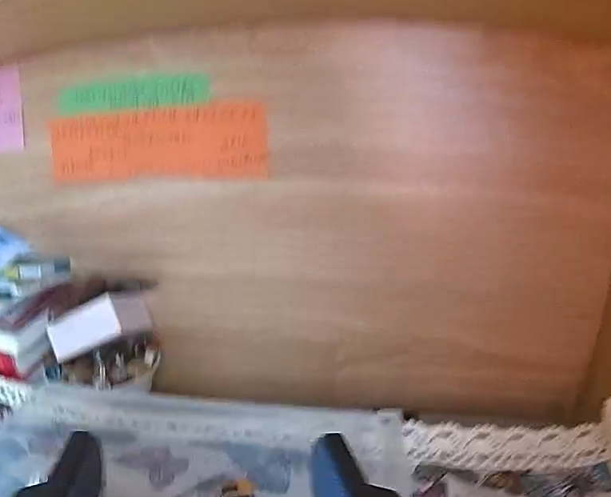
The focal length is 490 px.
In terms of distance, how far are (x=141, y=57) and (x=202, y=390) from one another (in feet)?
1.041

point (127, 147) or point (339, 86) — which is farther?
point (127, 147)

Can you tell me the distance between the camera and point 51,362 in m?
0.388

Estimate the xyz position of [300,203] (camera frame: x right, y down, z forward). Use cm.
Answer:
(-0.4, -3.7, 41.0)

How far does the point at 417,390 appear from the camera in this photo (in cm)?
44.2

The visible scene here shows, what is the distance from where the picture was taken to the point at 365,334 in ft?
1.425

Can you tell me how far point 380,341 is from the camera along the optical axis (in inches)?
17.09

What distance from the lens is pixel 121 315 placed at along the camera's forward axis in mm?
391

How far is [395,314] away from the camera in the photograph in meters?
0.427

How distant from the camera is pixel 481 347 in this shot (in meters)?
0.424

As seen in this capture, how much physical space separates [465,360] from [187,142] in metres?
0.310

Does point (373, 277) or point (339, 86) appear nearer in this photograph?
point (339, 86)

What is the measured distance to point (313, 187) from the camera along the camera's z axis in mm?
406

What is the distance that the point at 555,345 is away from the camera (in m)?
0.413

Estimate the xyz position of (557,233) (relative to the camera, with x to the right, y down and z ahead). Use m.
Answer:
(0.219, -0.020, 0.388)

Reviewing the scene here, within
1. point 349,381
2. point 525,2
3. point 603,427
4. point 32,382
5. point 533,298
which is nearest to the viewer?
point 525,2

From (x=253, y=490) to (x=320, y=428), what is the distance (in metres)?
0.082

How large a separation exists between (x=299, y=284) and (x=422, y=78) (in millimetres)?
203

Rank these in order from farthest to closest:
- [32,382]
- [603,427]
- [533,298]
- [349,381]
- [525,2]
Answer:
[349,381]
[533,298]
[32,382]
[603,427]
[525,2]

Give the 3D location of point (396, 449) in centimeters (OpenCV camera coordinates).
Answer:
(5.7, 11.4, 26.9)

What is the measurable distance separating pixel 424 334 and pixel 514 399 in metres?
0.118

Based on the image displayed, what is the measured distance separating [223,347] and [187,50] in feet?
0.883

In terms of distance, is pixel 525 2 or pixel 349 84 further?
pixel 349 84
